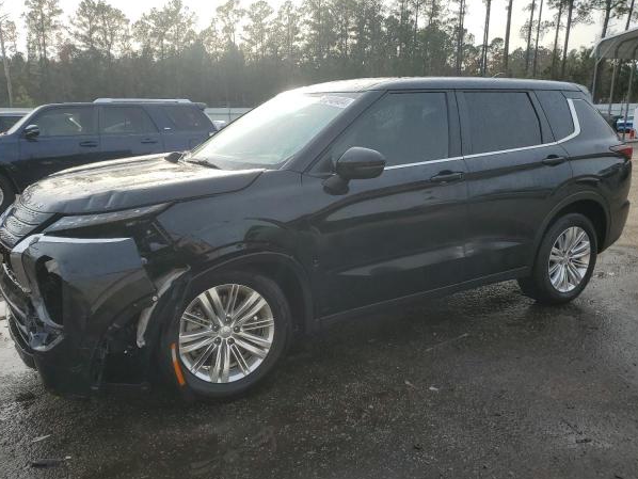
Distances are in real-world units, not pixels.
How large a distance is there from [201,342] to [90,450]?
29.7 inches

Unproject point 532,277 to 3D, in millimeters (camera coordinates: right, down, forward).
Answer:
(1769, 318, 4611)

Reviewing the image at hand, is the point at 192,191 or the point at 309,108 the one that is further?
the point at 309,108

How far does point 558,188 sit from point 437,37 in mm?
72380

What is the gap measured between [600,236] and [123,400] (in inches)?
166

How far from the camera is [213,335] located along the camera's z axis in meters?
3.10

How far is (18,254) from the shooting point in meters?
2.78

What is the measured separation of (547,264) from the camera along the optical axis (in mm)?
4610

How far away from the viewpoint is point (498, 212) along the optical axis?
4.14 m

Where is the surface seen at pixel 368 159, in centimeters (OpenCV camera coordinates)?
(29, -46, 323)

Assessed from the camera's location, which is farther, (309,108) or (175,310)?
(309,108)

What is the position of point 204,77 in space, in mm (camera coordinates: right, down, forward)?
(-16039, -22661, 77644)

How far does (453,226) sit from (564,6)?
6149 cm

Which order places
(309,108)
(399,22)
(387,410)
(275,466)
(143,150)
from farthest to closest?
(399,22), (143,150), (309,108), (387,410), (275,466)

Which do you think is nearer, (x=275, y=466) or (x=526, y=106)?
(x=275, y=466)

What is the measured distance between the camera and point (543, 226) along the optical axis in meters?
4.48

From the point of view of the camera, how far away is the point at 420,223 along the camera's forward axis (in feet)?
12.1

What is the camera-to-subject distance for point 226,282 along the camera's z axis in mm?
3020

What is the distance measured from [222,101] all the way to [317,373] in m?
76.7

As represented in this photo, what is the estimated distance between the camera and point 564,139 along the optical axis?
181 inches

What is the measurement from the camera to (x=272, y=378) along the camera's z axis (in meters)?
3.49

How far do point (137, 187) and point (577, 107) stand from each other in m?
3.81

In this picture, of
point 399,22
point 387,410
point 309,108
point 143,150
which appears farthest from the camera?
point 399,22
